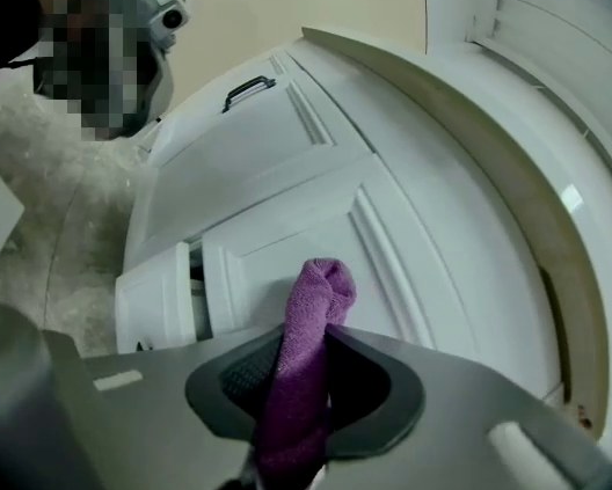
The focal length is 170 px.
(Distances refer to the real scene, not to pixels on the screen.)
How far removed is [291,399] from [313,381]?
0.014 m

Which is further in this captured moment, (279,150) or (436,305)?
(279,150)

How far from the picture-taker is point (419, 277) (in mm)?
115

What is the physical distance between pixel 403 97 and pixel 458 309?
0.836 ft

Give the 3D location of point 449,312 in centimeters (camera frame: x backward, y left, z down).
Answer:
(-10.2, -10.5, 5.1)

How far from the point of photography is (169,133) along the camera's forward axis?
394 millimetres

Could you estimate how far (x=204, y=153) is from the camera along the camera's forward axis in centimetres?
26.8

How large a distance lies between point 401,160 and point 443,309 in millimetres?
138

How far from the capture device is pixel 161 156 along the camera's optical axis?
1.154 ft

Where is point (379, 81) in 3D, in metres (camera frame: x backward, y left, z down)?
(-0.193, -0.109, -0.248)

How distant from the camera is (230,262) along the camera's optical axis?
0.572ft

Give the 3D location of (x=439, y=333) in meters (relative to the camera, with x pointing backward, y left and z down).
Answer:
(-0.100, -0.096, 0.065)

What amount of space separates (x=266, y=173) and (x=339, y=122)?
0.361 ft

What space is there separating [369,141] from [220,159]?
0.706ft

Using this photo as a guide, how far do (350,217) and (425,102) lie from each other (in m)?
0.178

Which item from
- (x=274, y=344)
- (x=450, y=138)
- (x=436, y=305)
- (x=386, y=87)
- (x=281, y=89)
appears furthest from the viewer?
(x=281, y=89)

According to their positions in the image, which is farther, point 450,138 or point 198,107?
point 198,107

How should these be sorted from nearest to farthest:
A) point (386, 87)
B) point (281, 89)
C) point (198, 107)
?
point (386, 87)
point (281, 89)
point (198, 107)

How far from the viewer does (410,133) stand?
0.498 ft

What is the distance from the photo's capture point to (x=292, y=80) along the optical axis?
261mm

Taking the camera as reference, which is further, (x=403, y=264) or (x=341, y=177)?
(x=341, y=177)

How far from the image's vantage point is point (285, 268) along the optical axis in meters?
0.157

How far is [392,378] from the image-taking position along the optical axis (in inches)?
1.83
